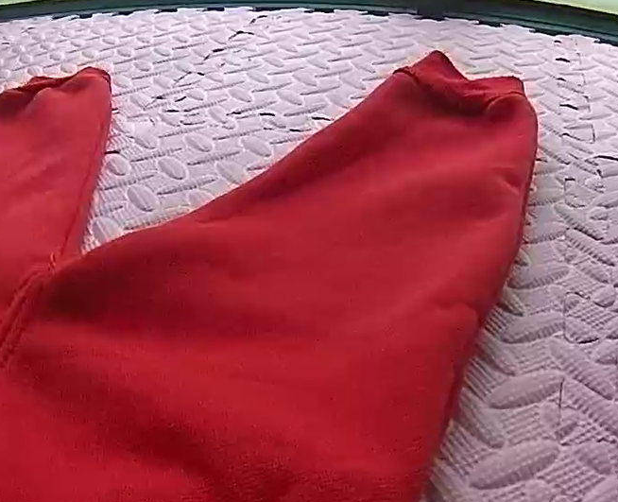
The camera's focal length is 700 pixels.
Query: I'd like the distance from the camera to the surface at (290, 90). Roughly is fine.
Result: It's about 51cm away.
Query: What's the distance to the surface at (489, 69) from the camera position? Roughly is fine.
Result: Somewhere near 53cm.
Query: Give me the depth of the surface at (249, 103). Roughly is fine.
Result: 49cm or so.
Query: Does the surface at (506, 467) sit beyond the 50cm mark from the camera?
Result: no
